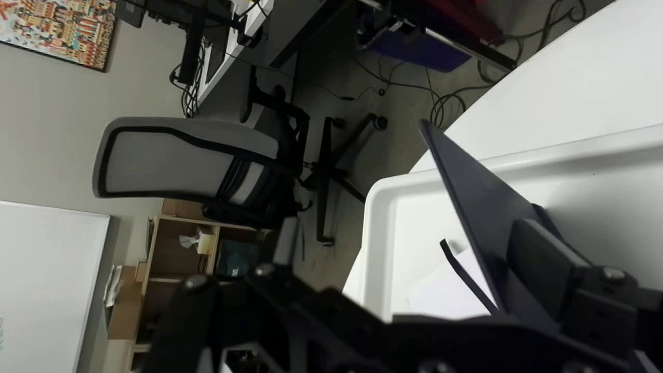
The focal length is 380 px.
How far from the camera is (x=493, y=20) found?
54.89 inches

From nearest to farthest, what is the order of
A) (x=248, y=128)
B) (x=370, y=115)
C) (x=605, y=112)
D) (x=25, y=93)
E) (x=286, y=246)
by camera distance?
(x=286, y=246), (x=605, y=112), (x=248, y=128), (x=370, y=115), (x=25, y=93)

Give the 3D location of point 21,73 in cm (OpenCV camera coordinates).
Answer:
(-200.7, -73.0, 245.7)

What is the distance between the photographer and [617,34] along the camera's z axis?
0.890 feet

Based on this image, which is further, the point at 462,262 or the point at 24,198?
the point at 24,198

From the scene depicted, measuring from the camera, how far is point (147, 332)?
2772 mm

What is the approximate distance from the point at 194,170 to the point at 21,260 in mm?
1946

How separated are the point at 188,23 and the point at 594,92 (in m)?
1.450

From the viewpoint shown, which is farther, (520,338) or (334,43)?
(334,43)

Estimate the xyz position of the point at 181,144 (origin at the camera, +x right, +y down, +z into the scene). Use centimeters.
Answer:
(-55.6, -15.6, 139.8)

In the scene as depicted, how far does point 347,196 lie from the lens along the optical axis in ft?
6.960

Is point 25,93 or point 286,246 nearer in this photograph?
point 286,246

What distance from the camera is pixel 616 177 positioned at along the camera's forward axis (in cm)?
24.6

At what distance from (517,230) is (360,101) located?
212.2cm

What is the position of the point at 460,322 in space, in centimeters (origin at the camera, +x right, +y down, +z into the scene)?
(3.3, 3.5, 9.8)

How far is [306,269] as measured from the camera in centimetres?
239.4

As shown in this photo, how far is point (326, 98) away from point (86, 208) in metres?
1.866

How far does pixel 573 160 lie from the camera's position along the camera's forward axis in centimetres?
26.1

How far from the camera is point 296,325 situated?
96 millimetres

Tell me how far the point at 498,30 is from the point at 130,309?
273.9 centimetres

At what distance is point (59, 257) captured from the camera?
268.0cm

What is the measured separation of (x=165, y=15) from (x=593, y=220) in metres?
1.501

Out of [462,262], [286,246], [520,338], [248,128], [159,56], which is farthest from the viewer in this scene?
[159,56]
